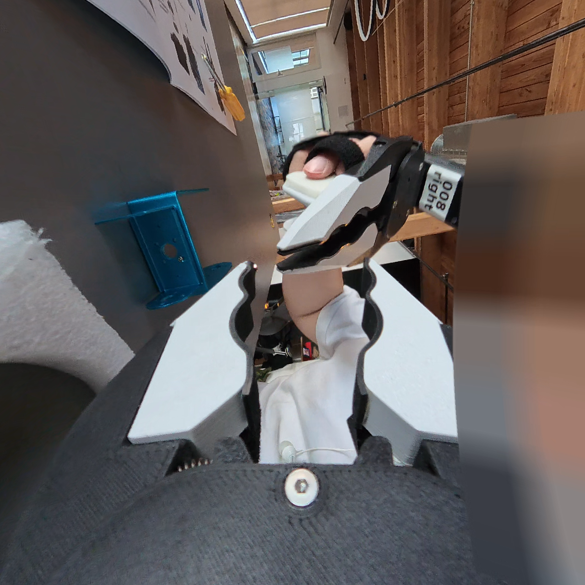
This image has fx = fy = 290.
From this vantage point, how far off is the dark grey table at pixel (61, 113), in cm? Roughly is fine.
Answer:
around 12 centimeters
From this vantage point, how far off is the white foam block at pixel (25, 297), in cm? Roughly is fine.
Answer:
around 8 centimeters
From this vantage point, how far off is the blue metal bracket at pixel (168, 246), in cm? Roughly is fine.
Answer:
around 16 centimeters
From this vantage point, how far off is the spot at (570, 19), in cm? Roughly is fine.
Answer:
around 178 centimeters
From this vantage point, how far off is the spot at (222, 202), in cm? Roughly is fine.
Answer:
around 30 centimeters
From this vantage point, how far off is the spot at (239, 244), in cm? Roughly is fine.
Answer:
around 34 centimeters
